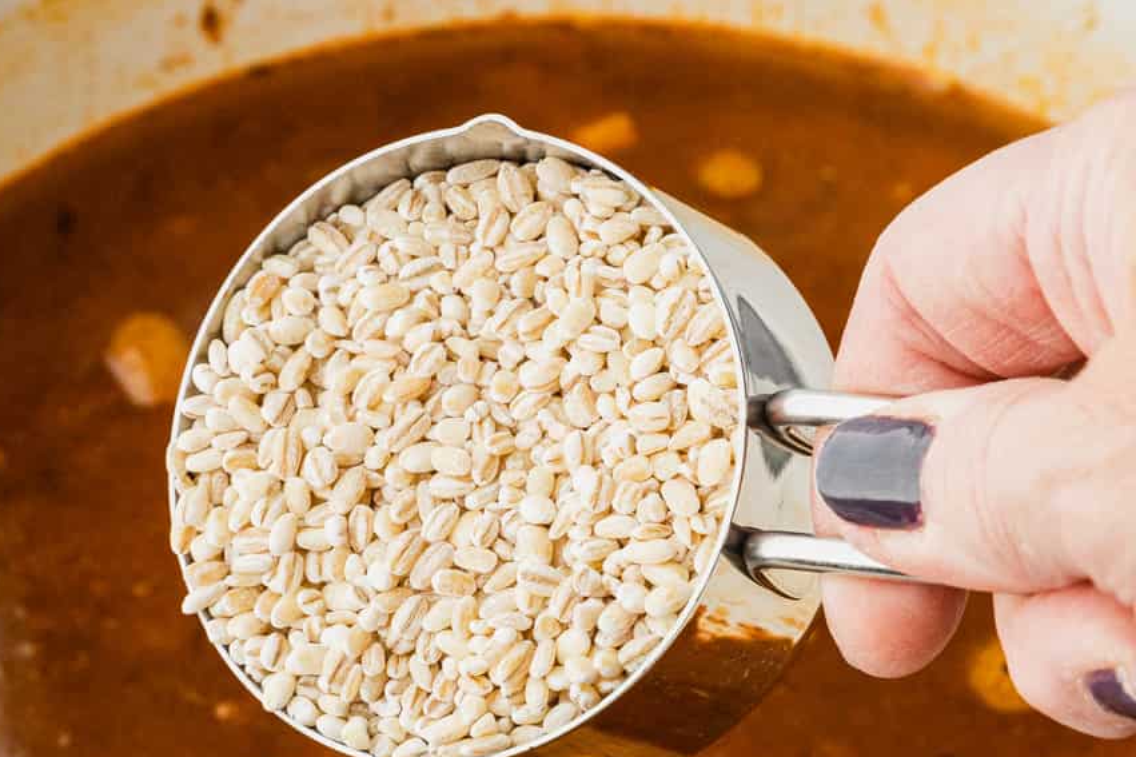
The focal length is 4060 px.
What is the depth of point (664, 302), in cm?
53.9
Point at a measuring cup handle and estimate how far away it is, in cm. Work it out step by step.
Pixel: (801, 437)
Edge pixels: (808, 572), (810, 389)
Apparent size = sqrt((810 - 808)**2 + (572 - 389)**2) = 183 px
Real size ~ 2.3 cm
Distance from the camera = focal length * real size / apparent size = 4060 * 2.3 / 183 = 51.0 cm
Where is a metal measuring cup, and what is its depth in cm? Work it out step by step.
Pixel: (754, 512)
Edge pixels: (481, 115), (741, 713)
Apparent size = sqrt((741 - 481)**2 + (713 - 115)**2) = 652 px
Real size ~ 8.5 cm
Distance from the camera = focal length * real size / apparent size = 4060 * 8.5 / 652 = 52.9 cm
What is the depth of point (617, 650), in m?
0.523
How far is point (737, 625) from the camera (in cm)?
52.2
